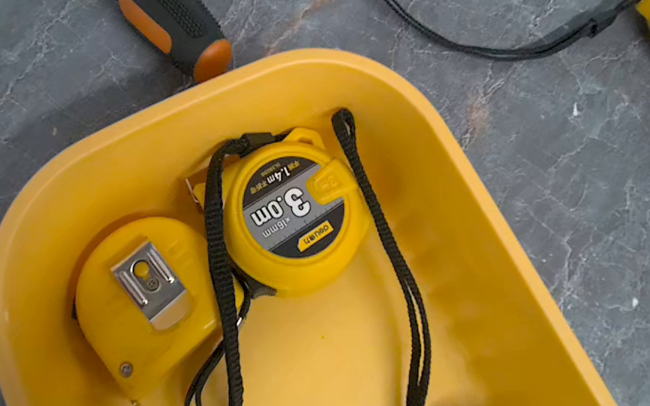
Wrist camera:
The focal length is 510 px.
Input: Taking 100 mm as the threshold, is pixel (352, 97) beyond it from the camera? Yes or no?
Output: Yes.
Input: Find the depth of pixel (280, 371).
Output: 211 mm.
Input: how far away is pixel (611, 386) from the camera in this shot
Output: 244 mm.
Input: What's the depth of pixel (178, 389) in this frame?
Output: 200 mm.
Input: the depth at pixel (221, 370)?
Output: 205 mm.
Input: So is pixel (333, 339) further from the camera than 100 mm, would you say? Yes or no?
Output: Yes.
